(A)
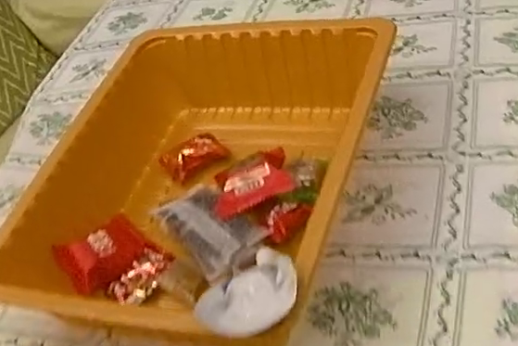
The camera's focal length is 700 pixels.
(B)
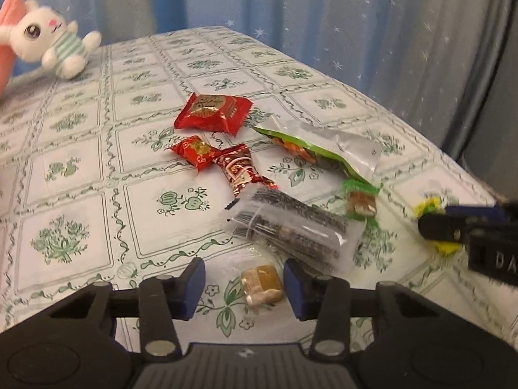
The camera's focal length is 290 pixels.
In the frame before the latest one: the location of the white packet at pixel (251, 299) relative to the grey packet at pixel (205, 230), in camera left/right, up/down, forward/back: 38 millimeters right, 29 millimeters down and 120 millimeters back
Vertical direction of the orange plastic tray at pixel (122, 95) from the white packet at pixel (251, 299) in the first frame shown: up
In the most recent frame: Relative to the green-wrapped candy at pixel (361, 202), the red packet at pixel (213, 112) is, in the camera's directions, 113 millimeters left, 81 millimeters up and 61 millimeters forward.
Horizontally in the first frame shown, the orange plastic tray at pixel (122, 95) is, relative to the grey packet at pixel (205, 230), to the left.
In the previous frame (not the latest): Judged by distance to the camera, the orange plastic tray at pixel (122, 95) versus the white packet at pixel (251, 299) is farther.
